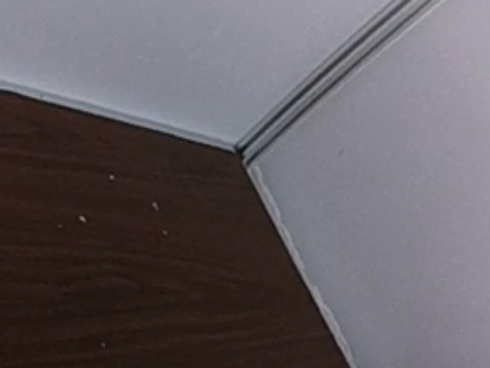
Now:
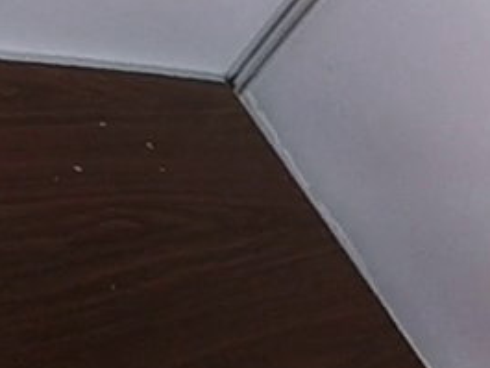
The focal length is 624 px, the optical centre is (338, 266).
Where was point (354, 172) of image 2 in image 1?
[351, 260]
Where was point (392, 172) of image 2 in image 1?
[390, 265]
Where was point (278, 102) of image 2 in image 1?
[284, 180]
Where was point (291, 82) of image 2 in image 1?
[300, 161]
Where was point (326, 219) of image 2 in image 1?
[318, 303]
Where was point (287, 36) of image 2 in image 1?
[302, 115]
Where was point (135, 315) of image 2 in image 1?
out of view
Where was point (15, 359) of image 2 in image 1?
out of view
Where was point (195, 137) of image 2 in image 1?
[200, 204]
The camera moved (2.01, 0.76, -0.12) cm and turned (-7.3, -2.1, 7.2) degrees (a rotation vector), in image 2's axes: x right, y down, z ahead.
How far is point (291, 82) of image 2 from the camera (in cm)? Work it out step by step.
In image 1: (300, 161)
Lens distortion: too large to triangulate
Estimated depth ≈ 88.1 cm
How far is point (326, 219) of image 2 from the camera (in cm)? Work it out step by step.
In image 1: (318, 303)
Lens distortion: small
Corrected for the turn = (318, 303) rotated by (7.3, 2.1, -7.2) degrees = (341, 224)
Parallax in x = 341 - 326 = 15 px
Pixels from centre = 341 - 338 = 3 px
Depth = (focal length · move right - pixels from centre · move ahead) / parallax = (624 · 2.01 - 3 · (-0.12)) / 15 = (1254.24 - (-0.36)) / 15 = 1254.6 / 15 = 83.6 cm
